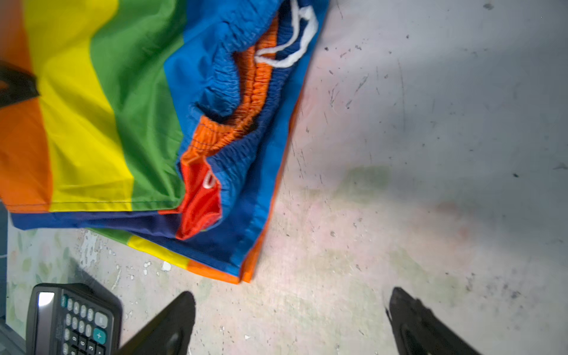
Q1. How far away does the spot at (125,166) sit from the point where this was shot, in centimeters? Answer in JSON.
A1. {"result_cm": 18.8}

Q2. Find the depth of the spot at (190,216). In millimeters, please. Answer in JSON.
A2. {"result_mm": 182}

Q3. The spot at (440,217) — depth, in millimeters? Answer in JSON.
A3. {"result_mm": 142}

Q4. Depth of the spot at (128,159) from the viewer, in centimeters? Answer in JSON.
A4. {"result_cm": 18.7}

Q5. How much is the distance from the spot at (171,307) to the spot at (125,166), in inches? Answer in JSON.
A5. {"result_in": 6.5}

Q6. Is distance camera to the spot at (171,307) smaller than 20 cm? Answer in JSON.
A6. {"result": true}

